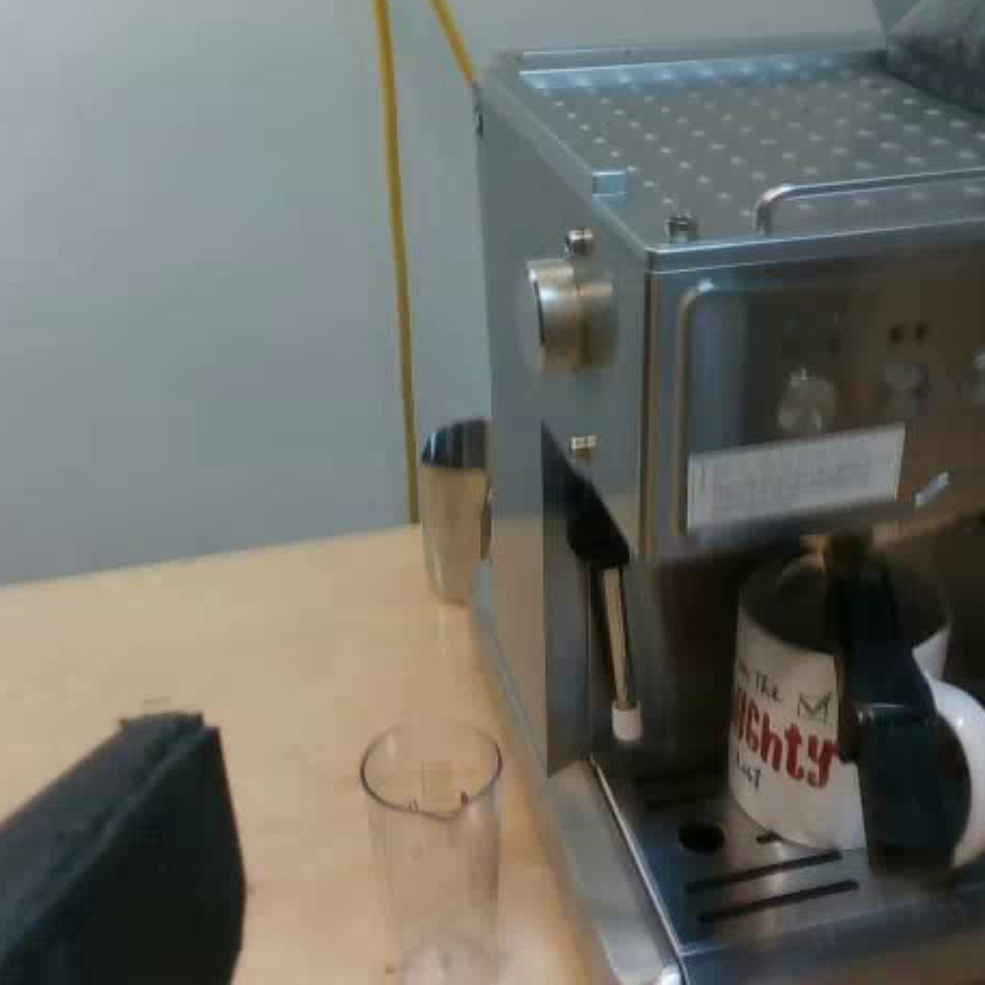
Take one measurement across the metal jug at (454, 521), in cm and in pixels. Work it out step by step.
Physical size ≈ 10.7 cm
Edge pixels: (452, 421), (456, 604)
Apparent size = sqrt((456 - 452)^2 + (604 - 421)^2) = 183 px
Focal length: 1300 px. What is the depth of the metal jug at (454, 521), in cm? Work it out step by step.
Depth = focal length * physical size / apparent size = 1300 * 10.7 / 183 = 76.0 cm
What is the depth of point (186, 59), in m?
1.06
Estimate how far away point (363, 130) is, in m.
1.12
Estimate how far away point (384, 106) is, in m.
1.11
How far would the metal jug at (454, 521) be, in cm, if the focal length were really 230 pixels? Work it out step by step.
Depth = focal length * physical size / apparent size = 230 * 10.7 / 183 = 13.4 cm
